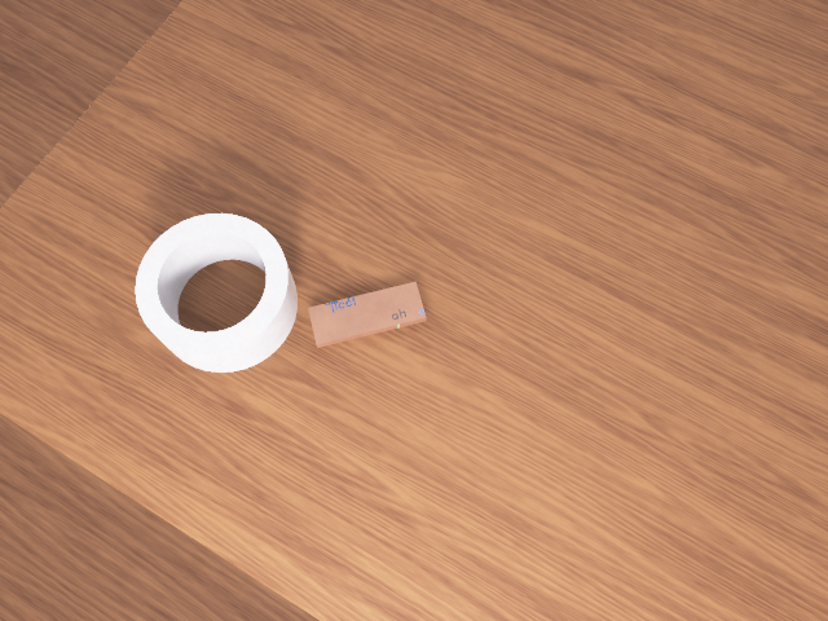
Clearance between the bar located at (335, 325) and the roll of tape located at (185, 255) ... 9 mm
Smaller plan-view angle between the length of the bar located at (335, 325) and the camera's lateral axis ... 15 degrees
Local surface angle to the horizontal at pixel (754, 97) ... 0 degrees
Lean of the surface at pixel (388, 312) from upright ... 90 degrees
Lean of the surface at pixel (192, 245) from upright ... 1 degree
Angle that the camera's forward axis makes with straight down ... 20 degrees
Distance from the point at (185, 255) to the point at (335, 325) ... 121 mm
